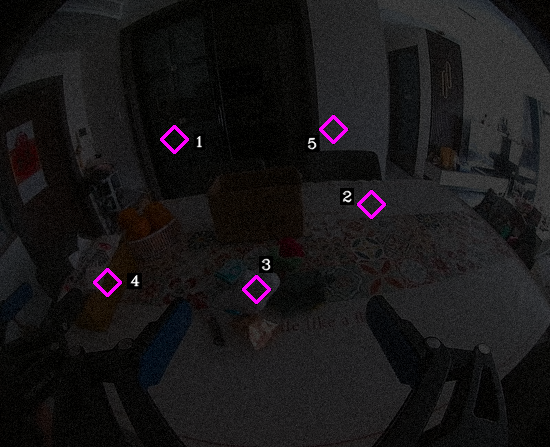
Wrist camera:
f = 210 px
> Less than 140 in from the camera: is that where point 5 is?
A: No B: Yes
B
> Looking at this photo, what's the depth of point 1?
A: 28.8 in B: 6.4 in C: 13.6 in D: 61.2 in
D
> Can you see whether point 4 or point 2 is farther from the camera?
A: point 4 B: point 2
B
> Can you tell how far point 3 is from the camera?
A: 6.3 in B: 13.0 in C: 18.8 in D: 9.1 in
B
